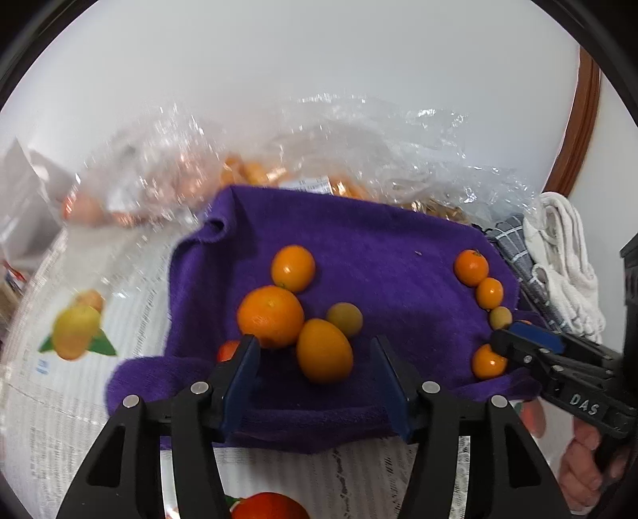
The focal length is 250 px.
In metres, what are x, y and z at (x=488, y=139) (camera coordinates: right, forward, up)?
(0.324, 0.320, 0.257)

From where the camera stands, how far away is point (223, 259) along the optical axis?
0.573ft

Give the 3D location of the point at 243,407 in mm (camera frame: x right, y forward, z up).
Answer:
(-27, 79, -48)

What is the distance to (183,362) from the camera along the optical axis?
9.9cm

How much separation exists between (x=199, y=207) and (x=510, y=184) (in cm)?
39.5

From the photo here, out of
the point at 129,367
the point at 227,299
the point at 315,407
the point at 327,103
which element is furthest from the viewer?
the point at 327,103

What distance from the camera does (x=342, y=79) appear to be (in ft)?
0.816

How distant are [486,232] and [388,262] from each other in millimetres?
235

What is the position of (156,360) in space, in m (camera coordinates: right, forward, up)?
(-0.073, 0.091, -0.038)

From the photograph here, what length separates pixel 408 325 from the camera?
18.5 cm

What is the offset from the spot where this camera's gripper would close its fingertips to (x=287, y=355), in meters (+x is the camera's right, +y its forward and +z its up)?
(-0.017, 0.017, -0.014)

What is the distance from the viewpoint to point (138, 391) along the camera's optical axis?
8.1cm

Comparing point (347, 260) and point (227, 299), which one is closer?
point (227, 299)

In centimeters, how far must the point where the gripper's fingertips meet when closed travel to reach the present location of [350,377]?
4.0

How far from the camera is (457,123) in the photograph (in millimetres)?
234

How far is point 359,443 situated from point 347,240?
0.186 meters

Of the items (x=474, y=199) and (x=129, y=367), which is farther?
(x=474, y=199)

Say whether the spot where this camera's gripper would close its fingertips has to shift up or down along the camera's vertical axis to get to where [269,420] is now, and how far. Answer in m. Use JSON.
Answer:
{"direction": "down", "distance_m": 0.027}

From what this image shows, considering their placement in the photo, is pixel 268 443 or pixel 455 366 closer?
pixel 268 443

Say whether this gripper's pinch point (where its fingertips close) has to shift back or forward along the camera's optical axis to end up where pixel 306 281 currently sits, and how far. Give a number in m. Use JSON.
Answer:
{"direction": "forward", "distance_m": 0.047}

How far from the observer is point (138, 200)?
0.185 metres

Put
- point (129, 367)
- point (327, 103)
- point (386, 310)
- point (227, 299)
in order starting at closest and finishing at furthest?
1. point (129, 367)
2. point (227, 299)
3. point (386, 310)
4. point (327, 103)

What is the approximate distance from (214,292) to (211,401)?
95mm

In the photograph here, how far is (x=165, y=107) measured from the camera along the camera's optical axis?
0.590ft

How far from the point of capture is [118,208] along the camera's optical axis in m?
0.179

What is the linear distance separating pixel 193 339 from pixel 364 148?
278 millimetres

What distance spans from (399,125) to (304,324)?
0.272 metres
